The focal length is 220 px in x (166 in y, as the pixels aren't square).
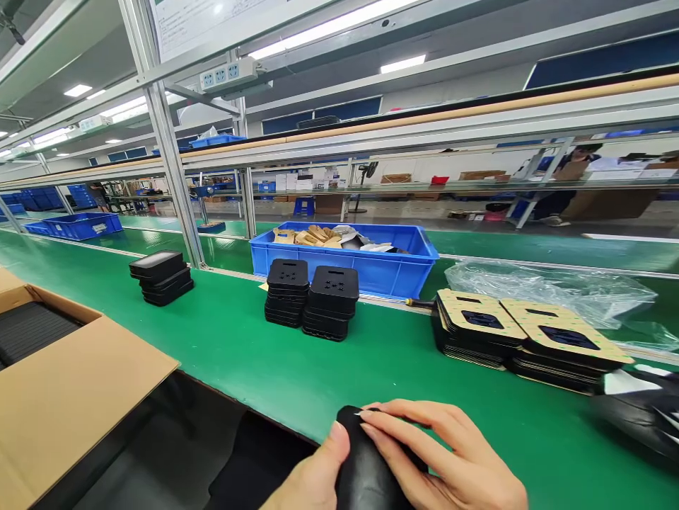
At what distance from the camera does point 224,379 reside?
1.152ft

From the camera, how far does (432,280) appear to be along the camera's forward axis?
1028mm

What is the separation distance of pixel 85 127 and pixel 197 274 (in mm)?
1051

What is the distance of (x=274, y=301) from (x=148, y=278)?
1.127 ft

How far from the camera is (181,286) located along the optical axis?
539 mm

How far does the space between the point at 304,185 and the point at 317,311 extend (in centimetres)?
390.5

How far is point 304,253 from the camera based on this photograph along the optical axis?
0.668 m

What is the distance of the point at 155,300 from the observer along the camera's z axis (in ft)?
1.556

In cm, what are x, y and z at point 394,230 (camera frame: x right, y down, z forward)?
(17.8, -11.9, 96.5)

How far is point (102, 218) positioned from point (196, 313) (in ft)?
4.950

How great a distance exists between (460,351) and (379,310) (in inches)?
6.38

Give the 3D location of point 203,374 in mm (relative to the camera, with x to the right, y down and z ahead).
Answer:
(-230, 297, 349)

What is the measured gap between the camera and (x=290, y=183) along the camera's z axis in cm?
415.5

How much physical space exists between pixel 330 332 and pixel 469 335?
0.719 feet

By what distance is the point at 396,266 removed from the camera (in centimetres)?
65.4

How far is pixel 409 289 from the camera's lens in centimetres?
70.0

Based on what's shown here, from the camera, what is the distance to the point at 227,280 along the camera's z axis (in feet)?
2.193

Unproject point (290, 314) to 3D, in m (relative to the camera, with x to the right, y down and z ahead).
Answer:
(-0.102, 0.180, 0.508)
